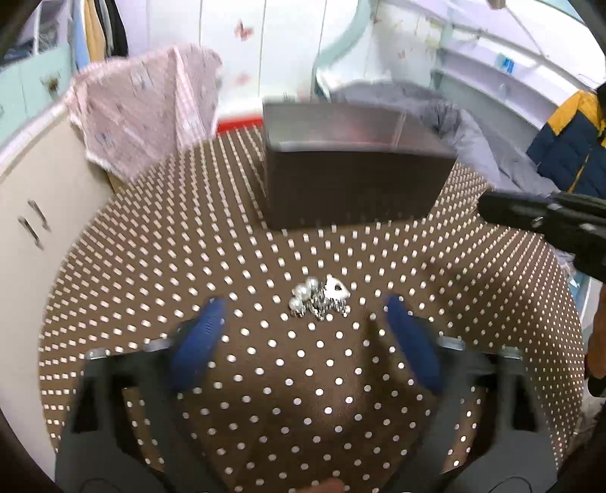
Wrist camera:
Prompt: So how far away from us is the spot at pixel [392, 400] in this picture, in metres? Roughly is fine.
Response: ~0.09 m

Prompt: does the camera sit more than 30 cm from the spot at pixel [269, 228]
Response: no

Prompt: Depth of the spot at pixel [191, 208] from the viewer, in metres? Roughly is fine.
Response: ~0.17 m

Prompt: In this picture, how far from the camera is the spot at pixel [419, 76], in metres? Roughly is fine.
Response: ~1.49 m

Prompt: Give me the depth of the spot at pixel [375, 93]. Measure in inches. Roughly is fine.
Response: ~46 in

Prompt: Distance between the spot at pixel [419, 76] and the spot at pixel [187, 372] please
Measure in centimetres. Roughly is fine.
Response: ~226 cm

